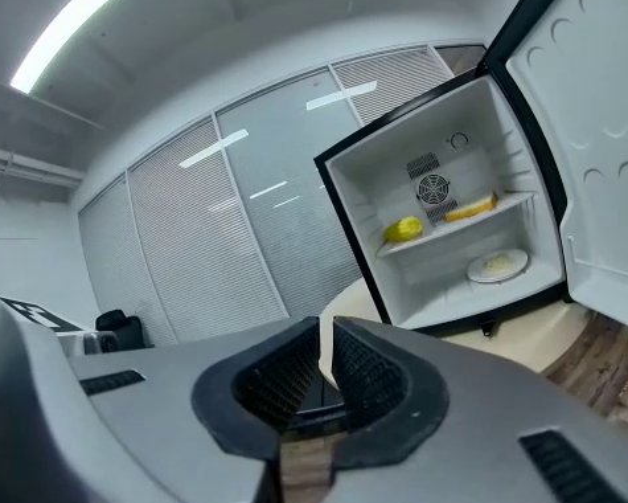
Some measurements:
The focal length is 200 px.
**Give me the direct distance from pixel <229, 322> to pixel <142, 204>.
A: 1.38 meters
B: 2.84 meters**
A

**How long would a straight line from pixel <172, 279> to pixel <472, 107> be?
A: 4.52 meters
B: 2.13 meters**
B

**Please report how much more distance separates the camera from pixel <172, 279> than from pixel <442, 217>.
A: 4.24 meters
B: 1.11 meters
C: 1.74 meters
D: 2.71 meters**
B

**How far does pixel <327, 264> lie from the point of view of this shot?
A: 0.38 meters
B: 1.47 meters
C: 0.60 meters
D: 0.94 meters**
B

